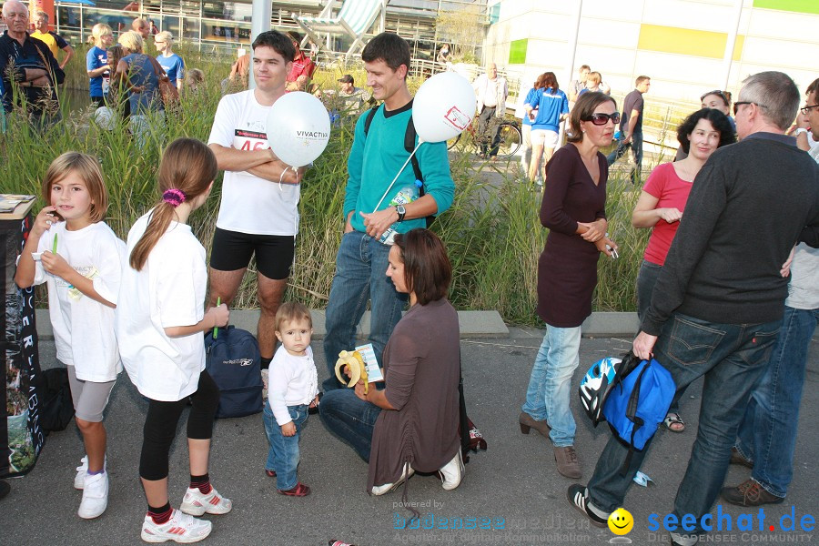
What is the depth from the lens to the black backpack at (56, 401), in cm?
352.3
